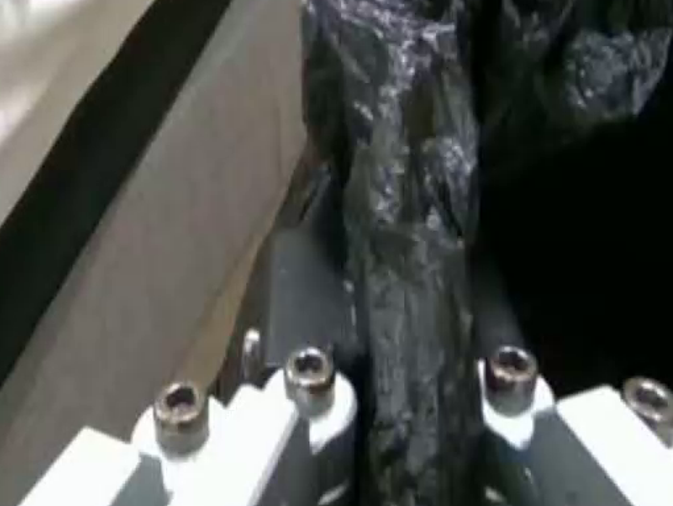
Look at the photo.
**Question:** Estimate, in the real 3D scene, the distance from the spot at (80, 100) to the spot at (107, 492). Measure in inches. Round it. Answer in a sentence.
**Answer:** Taking depth into account, the spot at (80, 100) and the spot at (107, 492) are 14 inches apart.

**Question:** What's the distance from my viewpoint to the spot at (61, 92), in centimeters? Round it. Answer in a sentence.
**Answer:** The distance between the lens and the spot at (61, 92) is 35 centimeters.

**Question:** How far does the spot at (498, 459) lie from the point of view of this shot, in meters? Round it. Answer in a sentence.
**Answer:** The spot at (498, 459) is at a depth of 0.09 meters.

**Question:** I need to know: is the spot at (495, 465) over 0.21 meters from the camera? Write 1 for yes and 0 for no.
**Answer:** 0

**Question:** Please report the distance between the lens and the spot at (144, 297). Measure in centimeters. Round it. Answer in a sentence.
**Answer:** The camera sees the spot at (144, 297) at a depth of 51 centimeters.

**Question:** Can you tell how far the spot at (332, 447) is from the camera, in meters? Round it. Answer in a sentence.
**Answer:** The spot at (332, 447) appears at a camera distance of 0.09 meters.

